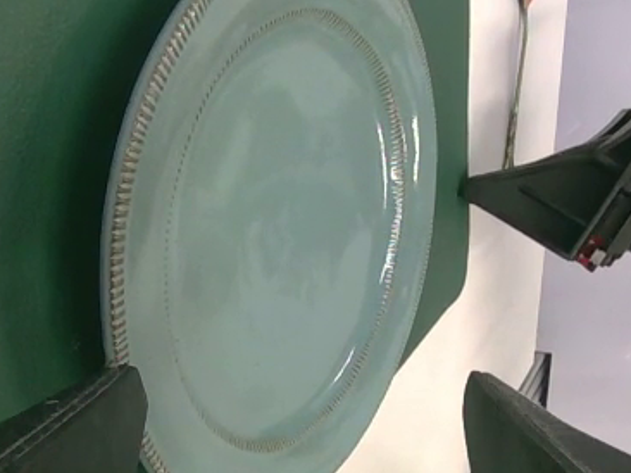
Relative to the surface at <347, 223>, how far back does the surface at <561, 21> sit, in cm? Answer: About 30.7 centimetres
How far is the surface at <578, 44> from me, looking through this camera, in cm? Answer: About 72.0 centimetres
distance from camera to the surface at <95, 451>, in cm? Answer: About 11.6 centimetres
